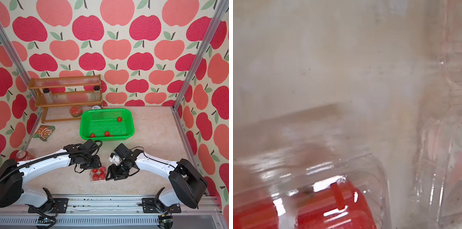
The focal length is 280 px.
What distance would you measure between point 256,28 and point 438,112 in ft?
0.40

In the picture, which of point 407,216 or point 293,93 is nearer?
point 293,93

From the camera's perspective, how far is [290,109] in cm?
14.0

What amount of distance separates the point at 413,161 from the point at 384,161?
22 mm

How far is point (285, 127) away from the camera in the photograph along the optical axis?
14.0 centimetres

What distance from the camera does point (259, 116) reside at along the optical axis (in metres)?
0.13

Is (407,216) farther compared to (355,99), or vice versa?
(407,216)

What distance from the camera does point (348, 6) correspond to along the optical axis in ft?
0.47

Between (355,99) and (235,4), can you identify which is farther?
(355,99)

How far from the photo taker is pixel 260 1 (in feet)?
0.41

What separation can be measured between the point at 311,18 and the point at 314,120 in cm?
4.7

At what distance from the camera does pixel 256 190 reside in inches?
5.45

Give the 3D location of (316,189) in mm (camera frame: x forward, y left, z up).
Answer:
(156, 19, -41)

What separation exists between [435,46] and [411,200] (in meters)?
0.09

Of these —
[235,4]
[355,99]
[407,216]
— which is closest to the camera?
[235,4]

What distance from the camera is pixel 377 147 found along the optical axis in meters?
0.17

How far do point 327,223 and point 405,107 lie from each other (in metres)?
0.08

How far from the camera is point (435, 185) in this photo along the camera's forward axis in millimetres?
199

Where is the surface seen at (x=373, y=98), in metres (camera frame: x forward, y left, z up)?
(0.162, -0.013, 0.008)

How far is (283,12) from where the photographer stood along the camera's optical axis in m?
0.13

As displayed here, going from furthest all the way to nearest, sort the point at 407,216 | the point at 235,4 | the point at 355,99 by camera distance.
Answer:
1. the point at 407,216
2. the point at 355,99
3. the point at 235,4

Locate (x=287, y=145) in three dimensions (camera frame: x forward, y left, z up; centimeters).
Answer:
(14.2, 3.2, -1.6)
